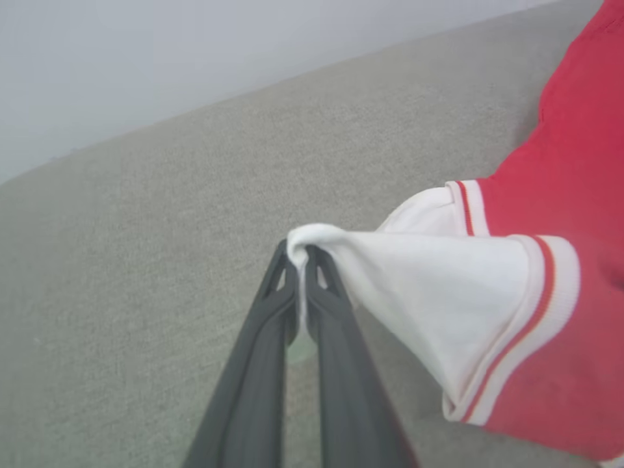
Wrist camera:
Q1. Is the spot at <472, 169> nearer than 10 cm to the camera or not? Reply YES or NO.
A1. NO

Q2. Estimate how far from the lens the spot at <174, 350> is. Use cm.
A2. 19.1 cm

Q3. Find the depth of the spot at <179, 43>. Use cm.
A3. 47.4 cm

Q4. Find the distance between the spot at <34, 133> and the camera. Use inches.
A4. 19.9 in

